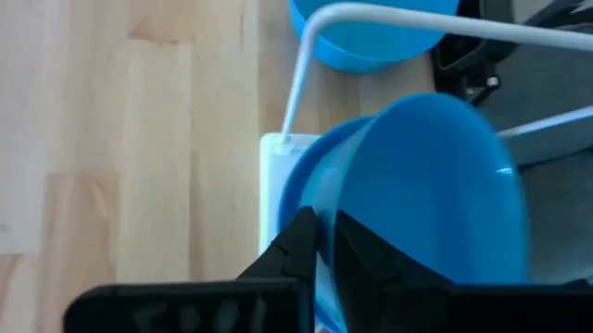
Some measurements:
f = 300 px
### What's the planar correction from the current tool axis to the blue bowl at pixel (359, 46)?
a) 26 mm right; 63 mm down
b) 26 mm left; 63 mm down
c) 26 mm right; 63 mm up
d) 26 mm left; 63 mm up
c

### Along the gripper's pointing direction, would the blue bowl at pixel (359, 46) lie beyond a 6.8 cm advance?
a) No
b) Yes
b

